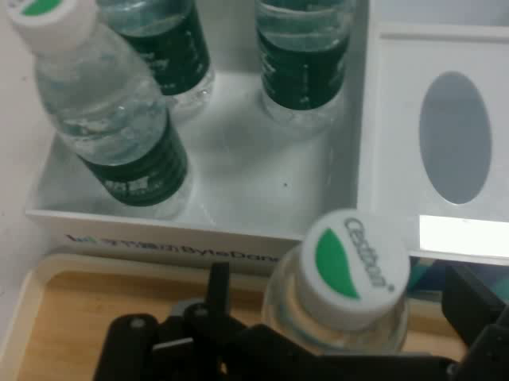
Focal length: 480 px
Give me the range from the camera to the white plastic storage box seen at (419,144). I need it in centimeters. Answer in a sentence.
The white plastic storage box seen at (419,144) sits about 28.9 cm away.

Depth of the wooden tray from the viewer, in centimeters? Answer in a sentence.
The wooden tray sits about 33.8 cm away.

